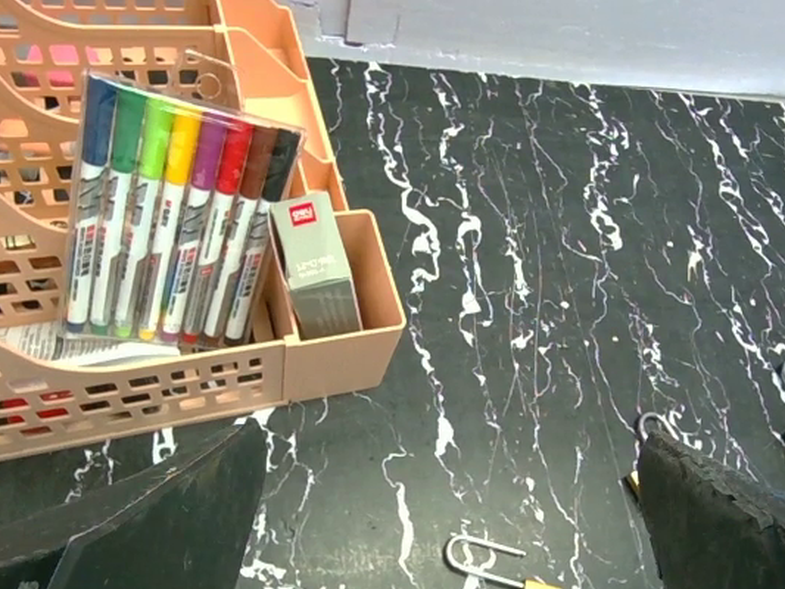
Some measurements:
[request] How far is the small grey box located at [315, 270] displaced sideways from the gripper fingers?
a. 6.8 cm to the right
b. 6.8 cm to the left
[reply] b
